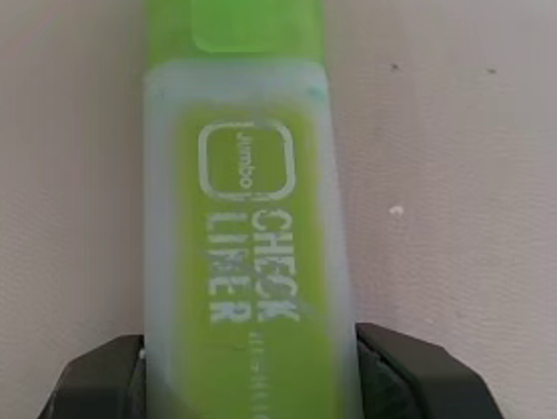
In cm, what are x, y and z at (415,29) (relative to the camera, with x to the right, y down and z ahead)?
(2.1, -2.8, 13.2)

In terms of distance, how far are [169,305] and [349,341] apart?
2.0 cm

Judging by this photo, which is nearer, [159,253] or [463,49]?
[159,253]

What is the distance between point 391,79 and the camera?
0.414ft

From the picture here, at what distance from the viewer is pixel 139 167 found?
11.6 centimetres

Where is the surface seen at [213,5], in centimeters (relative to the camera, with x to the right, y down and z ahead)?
(-0.9, -2.6, 10.3)

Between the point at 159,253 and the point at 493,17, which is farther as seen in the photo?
the point at 493,17

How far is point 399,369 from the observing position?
0.256 ft

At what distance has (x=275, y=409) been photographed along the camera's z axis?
0.268 ft

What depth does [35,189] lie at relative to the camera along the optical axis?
0.369 feet

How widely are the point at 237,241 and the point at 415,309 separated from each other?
0.032 m

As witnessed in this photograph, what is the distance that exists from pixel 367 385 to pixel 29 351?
1.83 inches

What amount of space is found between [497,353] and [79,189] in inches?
2.45

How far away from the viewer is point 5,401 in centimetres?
9.8

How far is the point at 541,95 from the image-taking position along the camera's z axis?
12.8cm

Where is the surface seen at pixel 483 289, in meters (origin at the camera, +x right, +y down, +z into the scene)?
(0.028, 0.011, 0.111)

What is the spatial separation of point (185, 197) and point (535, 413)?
0.053 m

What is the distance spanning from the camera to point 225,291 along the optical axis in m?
0.087

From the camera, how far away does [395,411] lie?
75 millimetres
